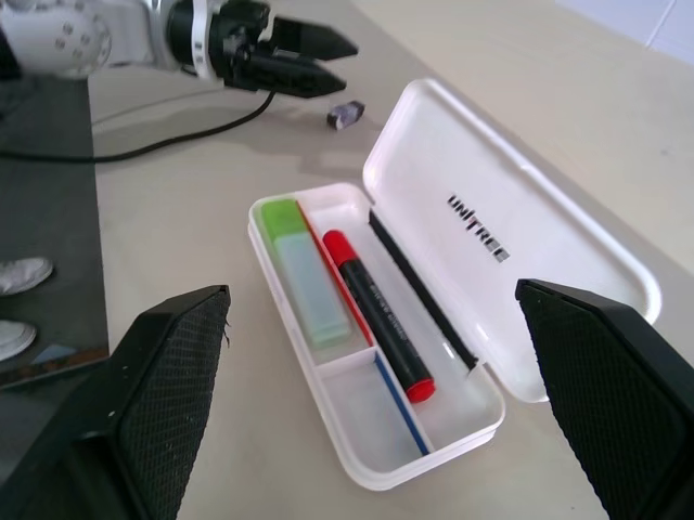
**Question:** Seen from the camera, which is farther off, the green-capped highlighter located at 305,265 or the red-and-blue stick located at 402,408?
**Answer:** Looks like the green-capped highlighter.

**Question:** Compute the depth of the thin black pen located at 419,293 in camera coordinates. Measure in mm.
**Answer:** 269 millimetres, roughly.

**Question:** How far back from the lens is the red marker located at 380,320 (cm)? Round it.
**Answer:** The depth is 24 centimetres.

